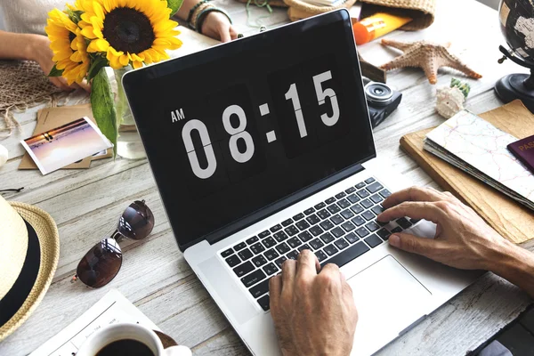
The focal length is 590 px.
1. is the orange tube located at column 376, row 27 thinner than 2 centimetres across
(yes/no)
No
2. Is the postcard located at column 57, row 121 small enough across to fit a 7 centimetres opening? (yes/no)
No
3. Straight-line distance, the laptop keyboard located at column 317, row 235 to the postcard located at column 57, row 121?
49.5 centimetres
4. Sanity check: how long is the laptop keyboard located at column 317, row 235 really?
24.1 centimetres
